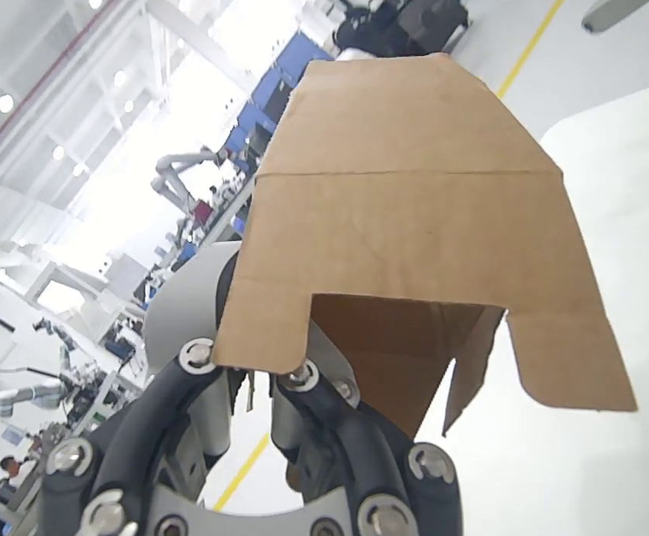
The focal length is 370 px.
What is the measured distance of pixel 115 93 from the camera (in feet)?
22.538

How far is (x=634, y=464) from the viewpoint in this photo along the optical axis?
0.296 metres

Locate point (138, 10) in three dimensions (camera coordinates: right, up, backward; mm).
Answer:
(-3209, 4569, -5909)

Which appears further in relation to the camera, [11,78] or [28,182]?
[28,182]

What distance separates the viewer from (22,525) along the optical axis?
8.671ft

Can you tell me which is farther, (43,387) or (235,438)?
(43,387)

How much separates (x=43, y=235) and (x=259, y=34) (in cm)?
618.9

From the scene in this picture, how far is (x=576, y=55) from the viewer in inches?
82.92

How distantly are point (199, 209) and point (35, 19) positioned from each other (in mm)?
5129

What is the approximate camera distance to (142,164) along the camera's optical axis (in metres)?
7.537

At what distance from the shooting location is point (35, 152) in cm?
623.5

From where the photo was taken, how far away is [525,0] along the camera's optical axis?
10.667 feet

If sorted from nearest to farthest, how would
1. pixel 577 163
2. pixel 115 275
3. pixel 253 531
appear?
1. pixel 253 531
2. pixel 577 163
3. pixel 115 275

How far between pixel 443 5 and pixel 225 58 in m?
4.098

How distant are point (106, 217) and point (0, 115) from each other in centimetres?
279.5

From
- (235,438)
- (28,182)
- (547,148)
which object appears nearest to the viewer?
(547,148)

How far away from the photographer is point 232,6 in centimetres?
690.1

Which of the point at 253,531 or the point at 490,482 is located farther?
the point at 490,482

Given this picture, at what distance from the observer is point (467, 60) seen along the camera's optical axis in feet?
11.540

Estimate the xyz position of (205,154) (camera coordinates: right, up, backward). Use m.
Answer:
(-1.091, 1.060, -3.296)

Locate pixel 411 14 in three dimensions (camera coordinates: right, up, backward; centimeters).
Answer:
(88.2, 257.7, -393.2)

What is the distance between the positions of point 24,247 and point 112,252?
75.50 inches

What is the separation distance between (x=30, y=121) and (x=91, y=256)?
3.088 m
